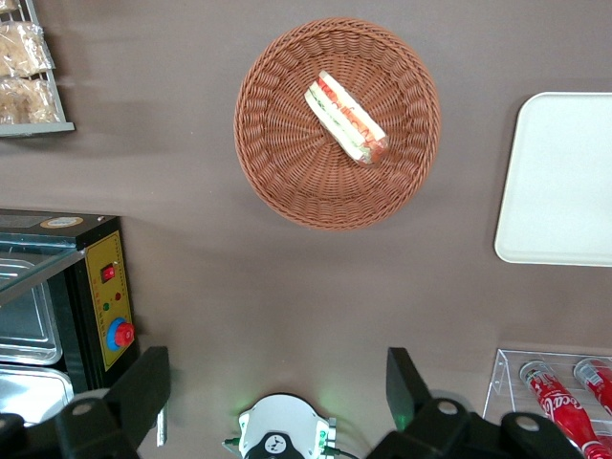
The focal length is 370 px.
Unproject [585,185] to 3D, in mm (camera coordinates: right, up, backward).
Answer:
(428, 75, -569)

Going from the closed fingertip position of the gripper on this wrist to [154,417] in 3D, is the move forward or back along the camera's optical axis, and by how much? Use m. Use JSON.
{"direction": "back", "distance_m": 0.028}

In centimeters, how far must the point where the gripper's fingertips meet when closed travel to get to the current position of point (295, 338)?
56.5

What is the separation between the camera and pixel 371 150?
1.532 feet

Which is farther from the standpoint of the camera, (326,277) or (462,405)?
(326,277)

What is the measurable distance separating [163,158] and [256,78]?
0.215 m

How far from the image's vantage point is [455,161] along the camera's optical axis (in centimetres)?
57.7

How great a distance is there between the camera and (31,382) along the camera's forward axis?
0.631 metres

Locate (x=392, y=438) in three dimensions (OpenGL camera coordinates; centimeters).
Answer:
(2.0, -4.8, -8.6)

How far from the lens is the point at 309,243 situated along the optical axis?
64.3 centimetres

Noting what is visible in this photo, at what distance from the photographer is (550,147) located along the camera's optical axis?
556mm

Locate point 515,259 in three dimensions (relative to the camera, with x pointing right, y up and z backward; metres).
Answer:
(0.345, -0.042, -0.615)

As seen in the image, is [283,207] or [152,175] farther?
[152,175]

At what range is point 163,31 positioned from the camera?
0.553m

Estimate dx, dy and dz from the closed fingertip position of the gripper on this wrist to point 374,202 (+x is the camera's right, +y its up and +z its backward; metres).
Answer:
(0.114, 0.103, -0.415)

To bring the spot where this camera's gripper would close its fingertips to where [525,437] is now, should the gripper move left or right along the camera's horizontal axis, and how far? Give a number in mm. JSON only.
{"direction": "right", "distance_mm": 65}

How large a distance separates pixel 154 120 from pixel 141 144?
0.048 meters

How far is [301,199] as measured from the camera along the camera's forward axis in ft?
1.954

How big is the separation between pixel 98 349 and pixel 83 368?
0.034 m

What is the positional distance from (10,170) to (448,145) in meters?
0.746

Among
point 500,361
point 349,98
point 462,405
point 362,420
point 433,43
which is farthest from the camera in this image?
point 362,420

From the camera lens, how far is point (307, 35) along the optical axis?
1.639 ft

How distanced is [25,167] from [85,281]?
0.828ft

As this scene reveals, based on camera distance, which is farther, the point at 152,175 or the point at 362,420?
the point at 362,420

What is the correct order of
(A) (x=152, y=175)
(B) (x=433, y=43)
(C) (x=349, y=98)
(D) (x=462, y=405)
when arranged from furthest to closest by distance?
(A) (x=152, y=175) > (B) (x=433, y=43) > (C) (x=349, y=98) > (D) (x=462, y=405)

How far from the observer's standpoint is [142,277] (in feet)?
2.284

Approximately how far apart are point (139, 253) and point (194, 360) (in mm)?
245
